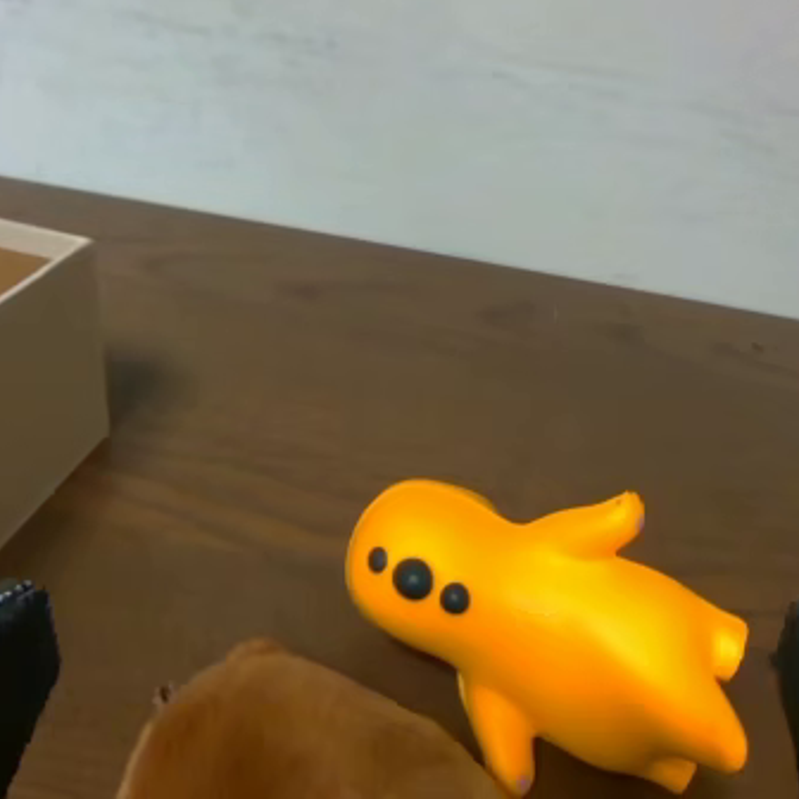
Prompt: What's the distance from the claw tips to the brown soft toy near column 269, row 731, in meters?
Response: approx 0.121 m

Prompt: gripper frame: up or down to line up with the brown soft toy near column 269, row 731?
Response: It's down in the gripper's frame.

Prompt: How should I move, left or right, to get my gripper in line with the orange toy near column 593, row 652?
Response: Right, as far as I can tell.

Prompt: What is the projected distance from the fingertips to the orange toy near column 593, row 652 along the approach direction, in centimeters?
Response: About 10.6 cm.

